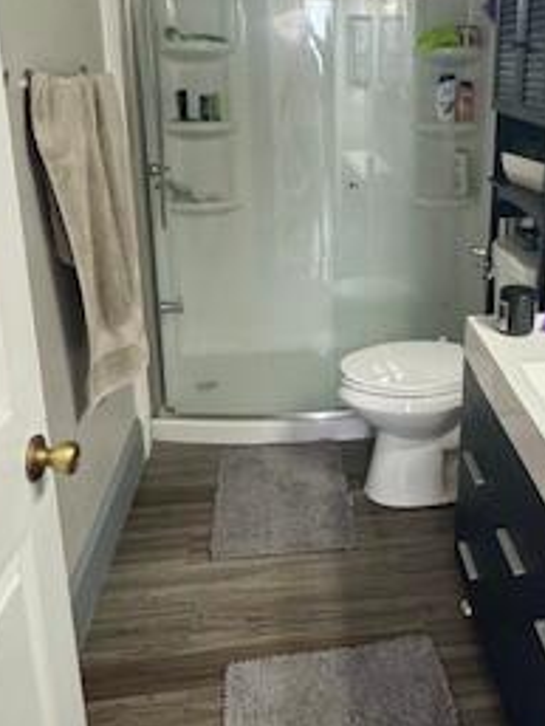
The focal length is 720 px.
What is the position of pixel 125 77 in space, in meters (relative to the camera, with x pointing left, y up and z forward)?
(0.48, 0.99, 2.50)

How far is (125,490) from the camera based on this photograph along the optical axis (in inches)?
104

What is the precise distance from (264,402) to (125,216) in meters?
1.26

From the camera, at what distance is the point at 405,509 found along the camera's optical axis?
8.20ft

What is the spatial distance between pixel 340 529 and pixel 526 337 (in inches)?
42.4

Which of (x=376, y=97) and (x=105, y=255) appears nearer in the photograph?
(x=105, y=255)

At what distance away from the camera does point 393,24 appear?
2743 millimetres

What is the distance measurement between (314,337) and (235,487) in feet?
2.46

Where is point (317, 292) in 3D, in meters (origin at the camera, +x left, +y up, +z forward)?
(-0.21, 0.33, 3.12)

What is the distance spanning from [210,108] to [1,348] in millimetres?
2087

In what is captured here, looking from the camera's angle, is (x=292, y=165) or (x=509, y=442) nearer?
(x=509, y=442)

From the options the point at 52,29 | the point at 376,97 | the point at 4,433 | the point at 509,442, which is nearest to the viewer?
the point at 4,433

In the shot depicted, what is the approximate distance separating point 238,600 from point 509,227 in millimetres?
1385

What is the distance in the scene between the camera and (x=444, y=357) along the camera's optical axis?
2422 millimetres

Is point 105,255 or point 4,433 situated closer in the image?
point 4,433

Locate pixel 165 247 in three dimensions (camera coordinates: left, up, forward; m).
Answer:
(0.40, 0.49, 2.98)

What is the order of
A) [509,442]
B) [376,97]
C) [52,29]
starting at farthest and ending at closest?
[376,97]
[52,29]
[509,442]

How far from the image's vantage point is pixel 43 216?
1.83 m

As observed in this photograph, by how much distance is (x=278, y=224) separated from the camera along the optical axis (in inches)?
120

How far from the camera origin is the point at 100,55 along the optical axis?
2.29m

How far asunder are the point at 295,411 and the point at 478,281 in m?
0.95

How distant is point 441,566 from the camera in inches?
87.8

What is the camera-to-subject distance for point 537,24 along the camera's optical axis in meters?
1.79
